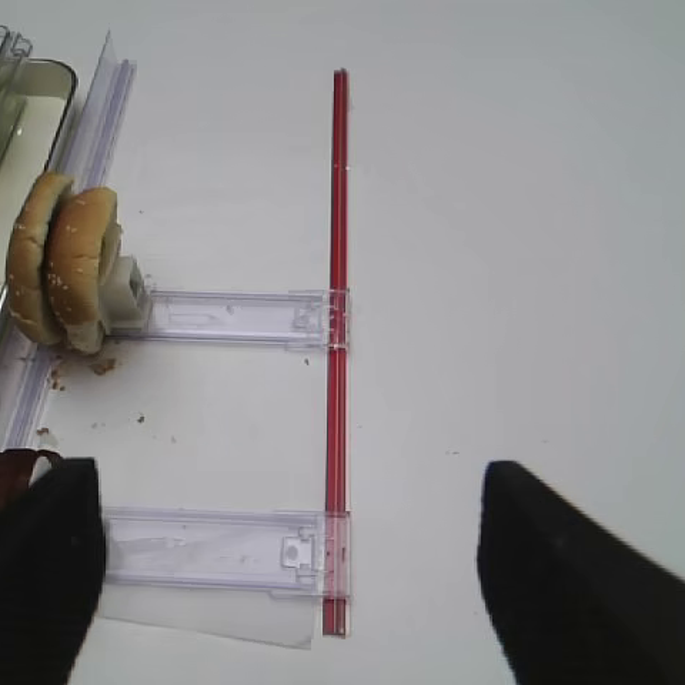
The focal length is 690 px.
- What horizontal-and-vertical displacement aligns the gripper with the red strip? Tell me briefly.
- 2.0 centimetres right and 16.1 centimetres down, then it's aligned.
- What's the forward offset of the red strip from the fingertips along the tool axis? Answer in a sentence.
- It's 14.6 centimetres.
